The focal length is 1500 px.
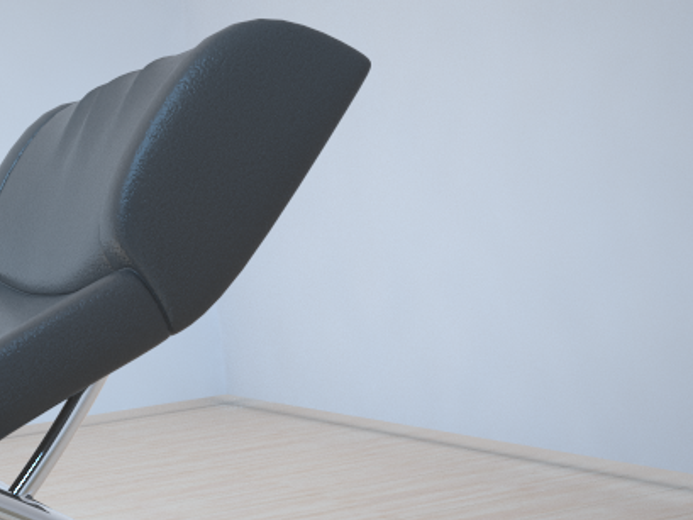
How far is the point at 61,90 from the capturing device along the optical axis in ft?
20.6

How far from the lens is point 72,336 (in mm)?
1376

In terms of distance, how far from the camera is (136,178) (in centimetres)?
141

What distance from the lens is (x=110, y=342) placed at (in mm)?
1389

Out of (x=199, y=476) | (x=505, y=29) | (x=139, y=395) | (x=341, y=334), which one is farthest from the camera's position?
(x=139, y=395)

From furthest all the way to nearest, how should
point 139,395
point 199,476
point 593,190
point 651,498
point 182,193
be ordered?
point 139,395 > point 199,476 > point 593,190 > point 651,498 > point 182,193

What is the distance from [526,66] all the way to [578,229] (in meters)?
0.48

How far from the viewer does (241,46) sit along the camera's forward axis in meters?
1.44

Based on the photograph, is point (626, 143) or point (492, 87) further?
point (492, 87)

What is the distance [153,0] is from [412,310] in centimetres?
225

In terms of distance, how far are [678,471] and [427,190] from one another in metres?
1.36

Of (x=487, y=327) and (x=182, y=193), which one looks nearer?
(x=182, y=193)

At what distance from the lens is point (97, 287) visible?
1.40 m

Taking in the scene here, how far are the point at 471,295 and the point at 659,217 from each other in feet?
3.10

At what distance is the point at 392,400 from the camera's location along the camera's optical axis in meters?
5.12

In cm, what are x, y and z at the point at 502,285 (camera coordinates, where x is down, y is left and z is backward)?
(8, -45, -441)

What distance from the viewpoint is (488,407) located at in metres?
4.54

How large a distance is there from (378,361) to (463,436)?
58 centimetres

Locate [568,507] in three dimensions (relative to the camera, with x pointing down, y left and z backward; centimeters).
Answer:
(60, -54, -364)

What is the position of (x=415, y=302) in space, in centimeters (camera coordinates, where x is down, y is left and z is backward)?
(14, -22, -489)

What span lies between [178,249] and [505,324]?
10.1 feet

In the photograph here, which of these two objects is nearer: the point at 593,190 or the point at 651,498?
the point at 651,498

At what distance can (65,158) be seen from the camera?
180 cm
